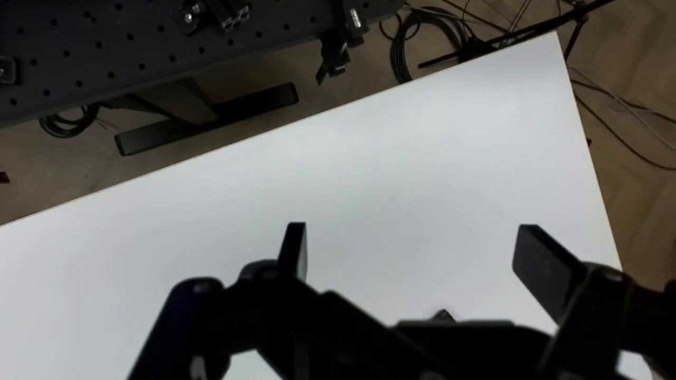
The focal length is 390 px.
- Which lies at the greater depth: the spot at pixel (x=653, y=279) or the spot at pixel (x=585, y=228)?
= spot at pixel (x=653, y=279)
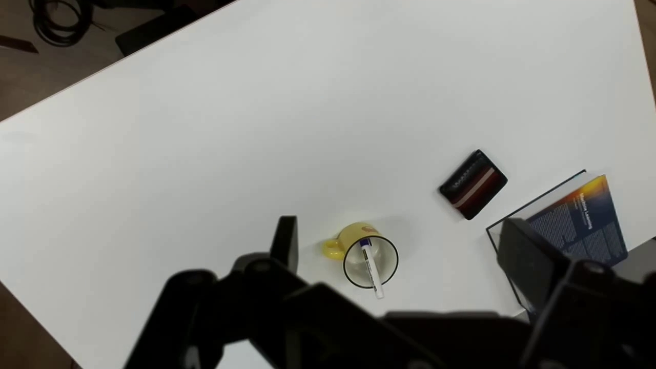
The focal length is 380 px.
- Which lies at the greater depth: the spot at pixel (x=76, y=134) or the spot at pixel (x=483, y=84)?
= spot at pixel (x=483, y=84)
